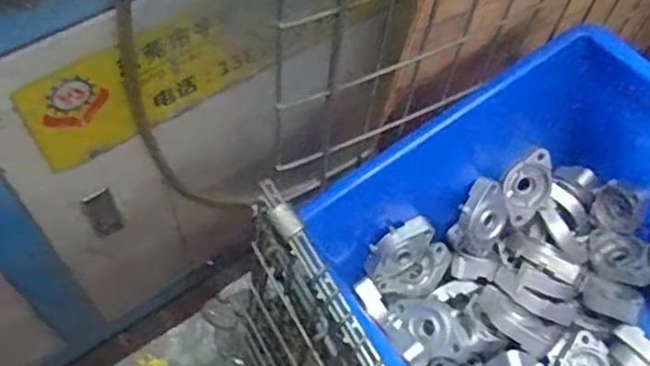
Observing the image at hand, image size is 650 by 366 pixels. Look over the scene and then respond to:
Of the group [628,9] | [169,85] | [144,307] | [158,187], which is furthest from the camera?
[144,307]

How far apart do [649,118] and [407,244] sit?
11.92 inches

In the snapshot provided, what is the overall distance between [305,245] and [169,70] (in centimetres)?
20.2

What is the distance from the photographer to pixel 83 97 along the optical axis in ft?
1.78

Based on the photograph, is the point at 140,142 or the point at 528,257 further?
the point at 528,257

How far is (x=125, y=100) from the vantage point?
57.6 cm

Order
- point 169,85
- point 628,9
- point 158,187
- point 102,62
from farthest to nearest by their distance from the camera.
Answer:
point 628,9 → point 158,187 → point 169,85 → point 102,62

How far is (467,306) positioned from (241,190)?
304 mm

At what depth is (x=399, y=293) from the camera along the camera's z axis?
2.642ft

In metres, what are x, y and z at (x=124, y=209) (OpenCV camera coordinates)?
(-0.207, 0.027, 0.684)

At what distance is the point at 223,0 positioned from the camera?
557 mm

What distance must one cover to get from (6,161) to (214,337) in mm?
546

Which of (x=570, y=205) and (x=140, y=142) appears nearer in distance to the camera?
(x=140, y=142)

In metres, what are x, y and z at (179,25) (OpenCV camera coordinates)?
(-0.120, -0.131, 0.547)

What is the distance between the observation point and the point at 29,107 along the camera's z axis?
514 millimetres

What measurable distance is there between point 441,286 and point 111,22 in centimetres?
49.4

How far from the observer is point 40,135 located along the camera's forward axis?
0.55 m

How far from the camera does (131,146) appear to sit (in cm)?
62.7

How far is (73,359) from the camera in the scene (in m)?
0.87

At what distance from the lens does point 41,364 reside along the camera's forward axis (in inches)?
32.34

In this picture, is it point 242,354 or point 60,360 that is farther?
point 242,354

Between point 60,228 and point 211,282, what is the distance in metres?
0.40

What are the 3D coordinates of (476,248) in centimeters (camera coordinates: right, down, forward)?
(18.6, 8.1, 81.3)
